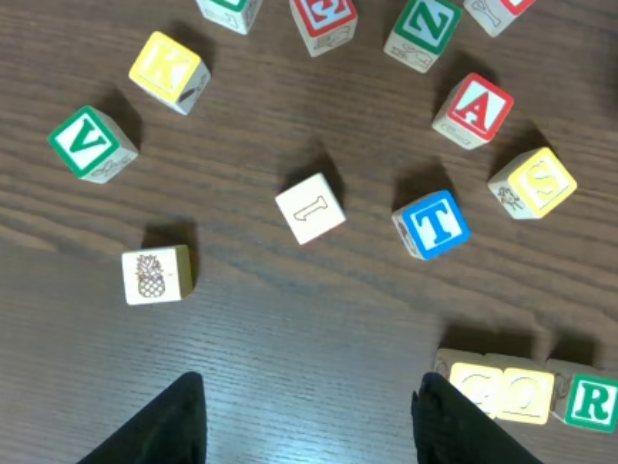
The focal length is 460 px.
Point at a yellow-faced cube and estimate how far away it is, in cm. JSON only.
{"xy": [533, 185], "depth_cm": 25.7}
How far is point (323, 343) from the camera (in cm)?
28.9
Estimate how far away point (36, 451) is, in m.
0.29
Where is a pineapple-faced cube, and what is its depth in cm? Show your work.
Pixel: (155, 266)
Endpoints: (154, 249), (160, 302)
Apparent size = √((160 - 154)² + (302 - 249)²) = 53 px
Real size ≈ 2.9 cm
Depth = focal length × real size / apparent size = 460 × 2.9 / 53 = 25.2 cm
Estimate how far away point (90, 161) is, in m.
0.25
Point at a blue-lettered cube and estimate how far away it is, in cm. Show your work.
Pixel: (432, 224)
Endpoints: (403, 240), (458, 212)
Apparent size = √((458 - 403)² + (240 - 212)²) = 62 px
Real size ≈ 3.4 cm
Depth = focal length × real size / apparent size = 460 × 3.4 / 62 = 25.2 cm
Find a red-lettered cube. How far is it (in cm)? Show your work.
Pixel: (476, 108)
Endpoints: (449, 97), (498, 129)
Apparent size = √((498 - 449)² + (129 - 97)²) = 59 px
Real size ≈ 3.2 cm
Depth = focal length × real size / apparent size = 460 × 3.2 / 59 = 24.9 cm
